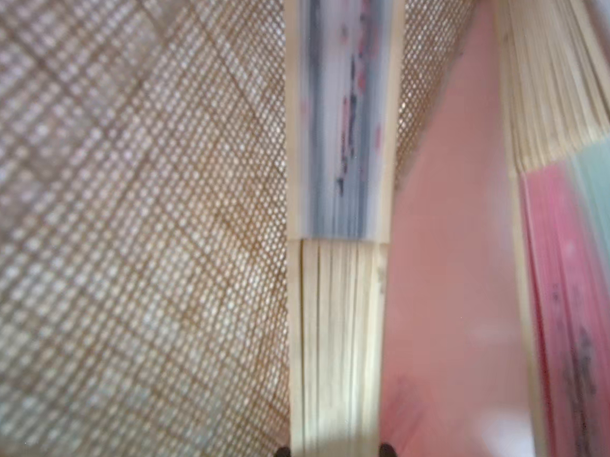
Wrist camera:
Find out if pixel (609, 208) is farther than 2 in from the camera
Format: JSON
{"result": true}
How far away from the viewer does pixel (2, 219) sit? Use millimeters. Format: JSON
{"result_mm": 66}
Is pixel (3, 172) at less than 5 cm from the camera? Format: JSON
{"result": false}
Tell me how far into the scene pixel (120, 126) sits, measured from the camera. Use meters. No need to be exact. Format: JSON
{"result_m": 0.08}
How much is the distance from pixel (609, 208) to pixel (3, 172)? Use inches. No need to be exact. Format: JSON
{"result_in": 5}
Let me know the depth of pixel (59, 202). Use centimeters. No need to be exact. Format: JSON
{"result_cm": 7}
